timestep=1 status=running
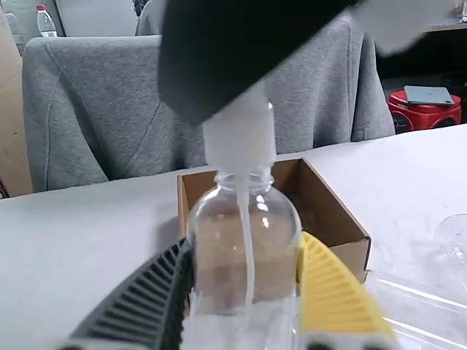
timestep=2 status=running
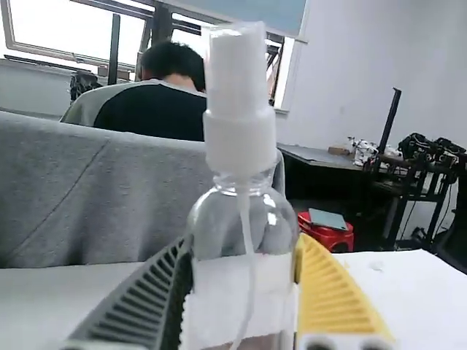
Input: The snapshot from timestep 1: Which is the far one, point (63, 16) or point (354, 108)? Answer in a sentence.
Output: Of the pair point (63, 16) and point (354, 108), the one farther out is point (63, 16).
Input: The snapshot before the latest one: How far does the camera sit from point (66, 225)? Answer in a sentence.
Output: Measured from the camera, point (66, 225) is 0.384 m away.
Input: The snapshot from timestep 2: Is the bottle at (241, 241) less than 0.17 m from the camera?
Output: yes
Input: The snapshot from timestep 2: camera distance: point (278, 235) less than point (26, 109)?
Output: yes
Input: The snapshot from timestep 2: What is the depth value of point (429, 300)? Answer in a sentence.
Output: The camera's distance to point (429, 300) comes out to 0.508 m.
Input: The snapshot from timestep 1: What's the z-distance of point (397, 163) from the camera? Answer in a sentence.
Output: The camera sees point (397, 163) at a depth of 0.450 m.
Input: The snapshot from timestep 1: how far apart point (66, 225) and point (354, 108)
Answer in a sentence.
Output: The estimated distance from point (354, 108) to point (66, 225) is 0.421 m.
